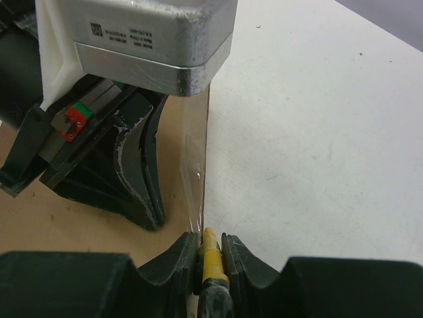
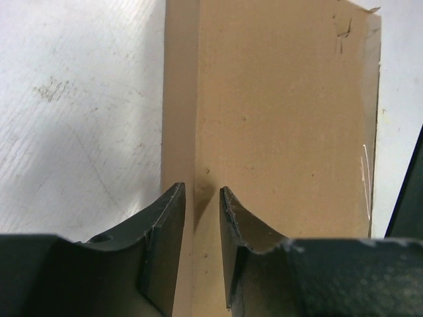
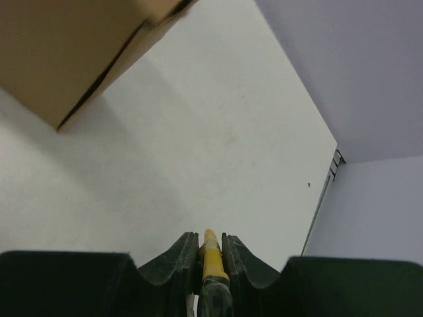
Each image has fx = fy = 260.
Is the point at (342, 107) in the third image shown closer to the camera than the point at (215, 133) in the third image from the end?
no
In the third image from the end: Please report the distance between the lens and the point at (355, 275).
3.4 cm
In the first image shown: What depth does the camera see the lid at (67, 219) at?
23.6 cm
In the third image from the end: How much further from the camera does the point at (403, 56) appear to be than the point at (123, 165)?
18.9 cm
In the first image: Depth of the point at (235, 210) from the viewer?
26.4 cm
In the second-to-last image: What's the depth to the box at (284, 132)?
19.7 cm
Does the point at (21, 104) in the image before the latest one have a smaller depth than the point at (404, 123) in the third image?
yes
